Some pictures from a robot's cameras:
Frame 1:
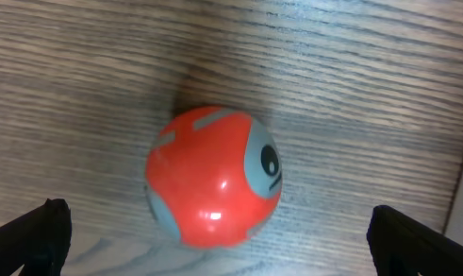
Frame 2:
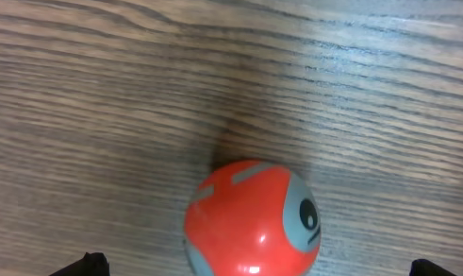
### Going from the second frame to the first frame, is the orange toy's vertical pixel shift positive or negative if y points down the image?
negative

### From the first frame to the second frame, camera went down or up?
up

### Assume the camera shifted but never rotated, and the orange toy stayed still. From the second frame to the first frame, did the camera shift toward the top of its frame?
no

